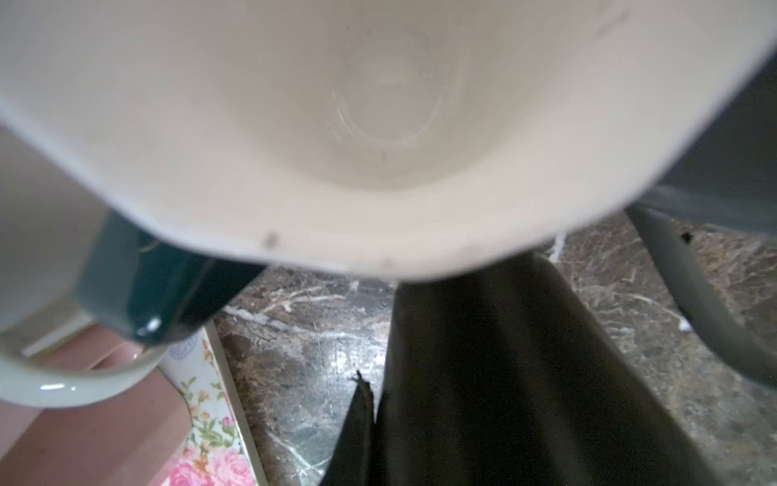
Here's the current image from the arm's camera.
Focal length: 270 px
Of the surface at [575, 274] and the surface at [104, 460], the surface at [575, 274] is lower.
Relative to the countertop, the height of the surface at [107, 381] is fifty-eight millimetres.
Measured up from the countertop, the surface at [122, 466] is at thirty-nine millimetres.
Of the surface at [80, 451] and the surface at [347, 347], the surface at [347, 347] is lower.
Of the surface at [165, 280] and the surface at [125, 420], the surface at [165, 280] is higher.
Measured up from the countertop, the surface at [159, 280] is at ninety-nine millimetres.
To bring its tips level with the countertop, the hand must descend fifty-five millimetres.
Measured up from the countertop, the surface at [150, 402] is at seventeen millimetres.
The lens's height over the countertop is one hundred thirty-six millimetres.
